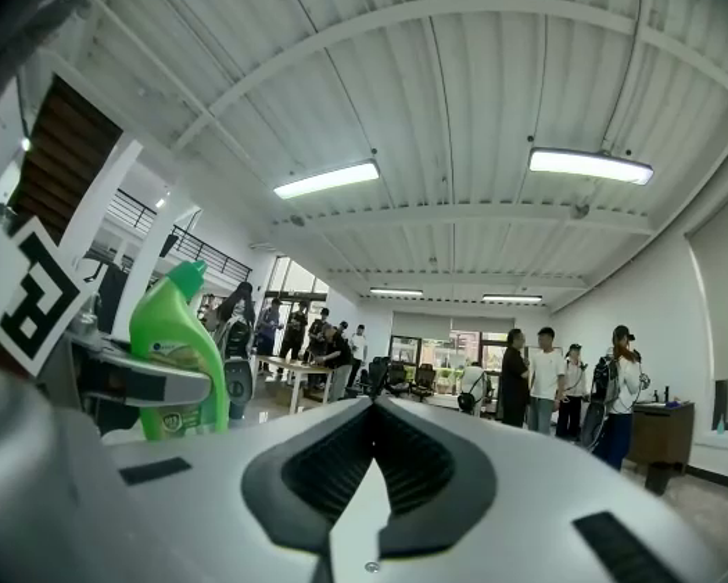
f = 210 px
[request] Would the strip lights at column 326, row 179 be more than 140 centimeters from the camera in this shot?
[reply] yes
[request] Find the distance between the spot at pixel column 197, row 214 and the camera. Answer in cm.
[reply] It's about 663.0 centimeters away.
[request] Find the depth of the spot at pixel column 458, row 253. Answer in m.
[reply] The spot at pixel column 458, row 253 sits about 3.428 meters away.
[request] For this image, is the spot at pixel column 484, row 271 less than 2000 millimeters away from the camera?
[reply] no
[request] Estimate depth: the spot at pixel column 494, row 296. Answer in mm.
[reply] Depth: 3829 millimeters.
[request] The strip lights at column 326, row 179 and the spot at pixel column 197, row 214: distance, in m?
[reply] About 7.796 meters.
